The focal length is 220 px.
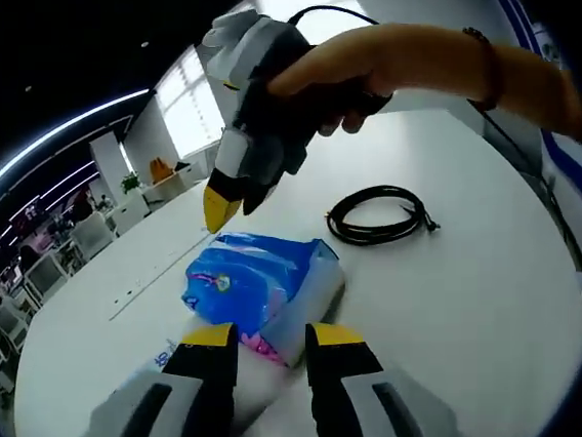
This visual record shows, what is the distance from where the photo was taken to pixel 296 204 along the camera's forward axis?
0.392 m

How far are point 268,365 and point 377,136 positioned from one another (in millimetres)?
787

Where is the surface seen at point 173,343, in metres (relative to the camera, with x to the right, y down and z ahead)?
(-0.121, 0.131, 0.175)

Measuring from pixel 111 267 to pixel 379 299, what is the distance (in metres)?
0.637

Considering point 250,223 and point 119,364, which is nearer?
point 119,364

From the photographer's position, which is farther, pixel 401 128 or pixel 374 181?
pixel 401 128

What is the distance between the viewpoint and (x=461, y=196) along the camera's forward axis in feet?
0.792

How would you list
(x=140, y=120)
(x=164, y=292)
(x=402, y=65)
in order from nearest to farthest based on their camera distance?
1. (x=402, y=65)
2. (x=164, y=292)
3. (x=140, y=120)

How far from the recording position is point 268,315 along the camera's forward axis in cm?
13.3

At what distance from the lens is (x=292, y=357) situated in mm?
125

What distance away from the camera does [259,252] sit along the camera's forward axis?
0.176 m

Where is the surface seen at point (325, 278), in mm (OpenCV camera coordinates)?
(27, 46, 160)

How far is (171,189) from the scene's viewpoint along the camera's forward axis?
296.4 centimetres

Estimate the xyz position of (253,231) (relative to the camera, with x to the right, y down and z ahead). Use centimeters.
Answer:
(-6.1, 2.1, 35.1)

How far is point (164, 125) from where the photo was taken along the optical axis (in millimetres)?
3728

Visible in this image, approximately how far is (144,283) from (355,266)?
1.106ft

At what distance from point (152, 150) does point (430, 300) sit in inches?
220.29

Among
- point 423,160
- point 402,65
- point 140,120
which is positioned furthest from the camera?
point 140,120

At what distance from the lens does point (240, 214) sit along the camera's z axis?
43.8 cm

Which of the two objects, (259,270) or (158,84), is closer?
(259,270)

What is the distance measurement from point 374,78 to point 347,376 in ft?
0.523

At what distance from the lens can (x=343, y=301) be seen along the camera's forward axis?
177 millimetres

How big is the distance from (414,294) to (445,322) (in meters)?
0.040
